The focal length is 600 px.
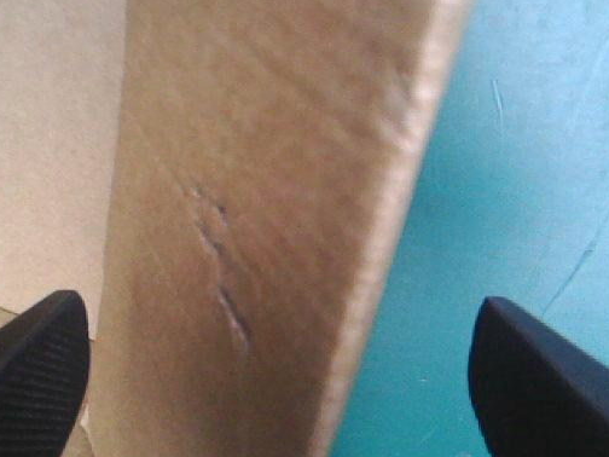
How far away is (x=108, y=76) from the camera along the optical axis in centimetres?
19.9

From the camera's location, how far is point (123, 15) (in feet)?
0.63

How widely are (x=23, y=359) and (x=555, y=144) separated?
0.15 meters

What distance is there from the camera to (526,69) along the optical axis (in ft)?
0.58

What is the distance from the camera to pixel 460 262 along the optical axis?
0.20 metres

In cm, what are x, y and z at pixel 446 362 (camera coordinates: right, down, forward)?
(4.7, 4.5, 20.9)

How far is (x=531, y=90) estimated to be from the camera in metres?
0.18

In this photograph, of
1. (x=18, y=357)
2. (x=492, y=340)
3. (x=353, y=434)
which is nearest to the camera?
(x=18, y=357)

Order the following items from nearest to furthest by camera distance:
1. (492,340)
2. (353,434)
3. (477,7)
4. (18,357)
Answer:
(18,357)
(492,340)
(477,7)
(353,434)

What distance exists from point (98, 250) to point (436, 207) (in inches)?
4.83

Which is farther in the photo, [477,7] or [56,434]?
[477,7]

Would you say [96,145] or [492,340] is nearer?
[492,340]

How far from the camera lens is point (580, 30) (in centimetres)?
17.2

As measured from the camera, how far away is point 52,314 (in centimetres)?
10.4

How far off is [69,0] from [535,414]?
183 mm

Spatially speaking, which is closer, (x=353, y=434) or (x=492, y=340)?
(x=492, y=340)

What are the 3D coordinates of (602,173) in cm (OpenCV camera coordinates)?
(8.8, -1.7, 18.3)

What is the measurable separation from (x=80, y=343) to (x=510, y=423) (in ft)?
0.26

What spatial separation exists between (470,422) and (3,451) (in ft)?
0.53

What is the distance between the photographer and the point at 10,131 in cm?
21.3

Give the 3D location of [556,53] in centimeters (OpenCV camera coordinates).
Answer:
(7.3, -5.1, 17.5)

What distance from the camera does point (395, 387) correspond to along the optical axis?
0.707ft

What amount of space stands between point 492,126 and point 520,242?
38 mm
